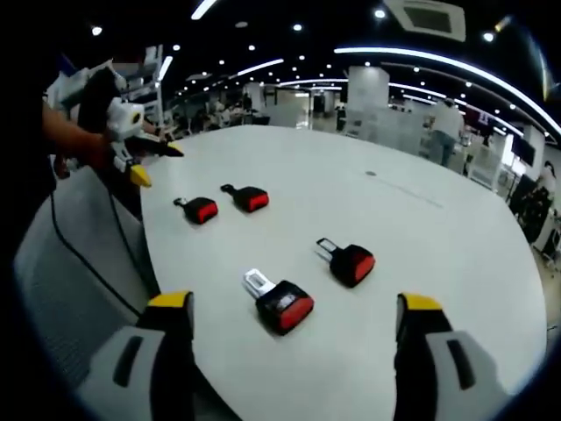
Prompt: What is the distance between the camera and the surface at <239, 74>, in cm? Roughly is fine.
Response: About 482 cm.

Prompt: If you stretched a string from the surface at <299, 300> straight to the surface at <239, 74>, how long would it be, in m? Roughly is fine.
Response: About 6.93 m.

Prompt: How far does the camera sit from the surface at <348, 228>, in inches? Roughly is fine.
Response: About 12 in.

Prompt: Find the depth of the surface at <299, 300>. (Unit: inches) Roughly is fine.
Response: About 7 in.

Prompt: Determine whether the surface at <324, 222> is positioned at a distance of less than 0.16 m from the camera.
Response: No.

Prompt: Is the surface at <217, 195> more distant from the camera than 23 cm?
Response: Yes.

